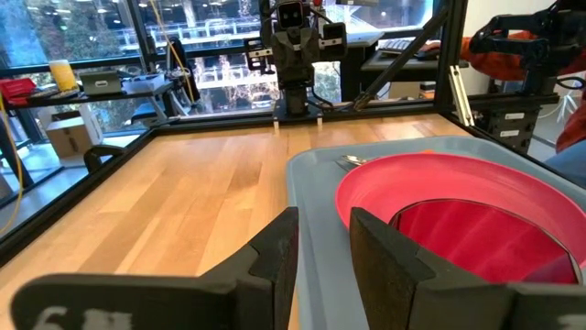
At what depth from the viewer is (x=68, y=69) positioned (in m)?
1.667

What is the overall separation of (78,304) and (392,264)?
57mm

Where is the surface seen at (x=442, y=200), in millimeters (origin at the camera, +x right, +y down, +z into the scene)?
(99, 22, 198)

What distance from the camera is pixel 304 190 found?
17.96 inches

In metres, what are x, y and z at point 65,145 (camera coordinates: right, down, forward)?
(-1.847, -0.182, 2.351)

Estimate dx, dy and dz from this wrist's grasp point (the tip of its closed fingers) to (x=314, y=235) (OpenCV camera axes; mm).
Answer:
(13, 63, 254)

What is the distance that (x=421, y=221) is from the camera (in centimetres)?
19.7

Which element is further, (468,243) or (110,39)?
(110,39)

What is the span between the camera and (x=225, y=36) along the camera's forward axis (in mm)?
2765

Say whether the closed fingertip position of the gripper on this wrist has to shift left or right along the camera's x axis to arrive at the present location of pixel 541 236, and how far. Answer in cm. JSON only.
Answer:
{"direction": "right", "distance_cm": 12.5}

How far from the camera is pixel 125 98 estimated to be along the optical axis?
64.84 inches

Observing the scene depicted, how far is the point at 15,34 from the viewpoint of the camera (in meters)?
2.639

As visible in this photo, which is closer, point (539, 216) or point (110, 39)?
point (539, 216)

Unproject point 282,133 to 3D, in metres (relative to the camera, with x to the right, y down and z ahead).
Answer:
(-0.031, -0.081, 0.693)

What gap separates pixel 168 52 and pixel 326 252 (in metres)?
2.568

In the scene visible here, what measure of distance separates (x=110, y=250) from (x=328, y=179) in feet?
1.037

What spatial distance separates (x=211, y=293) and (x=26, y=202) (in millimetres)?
2511

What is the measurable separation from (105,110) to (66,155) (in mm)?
669

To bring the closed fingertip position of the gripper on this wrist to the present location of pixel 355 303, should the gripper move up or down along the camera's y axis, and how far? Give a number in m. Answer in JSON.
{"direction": "down", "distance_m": 0.106}

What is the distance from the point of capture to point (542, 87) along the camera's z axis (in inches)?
28.30

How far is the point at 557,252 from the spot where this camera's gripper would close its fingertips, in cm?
13.7

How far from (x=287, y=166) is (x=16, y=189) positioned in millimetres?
2463

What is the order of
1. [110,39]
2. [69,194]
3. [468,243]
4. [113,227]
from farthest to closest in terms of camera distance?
[110,39] → [69,194] → [113,227] → [468,243]

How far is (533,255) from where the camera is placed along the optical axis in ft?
0.529

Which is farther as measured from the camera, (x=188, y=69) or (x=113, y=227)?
(x=188, y=69)

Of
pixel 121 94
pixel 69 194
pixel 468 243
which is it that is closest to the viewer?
pixel 468 243

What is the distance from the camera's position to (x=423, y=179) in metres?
0.432
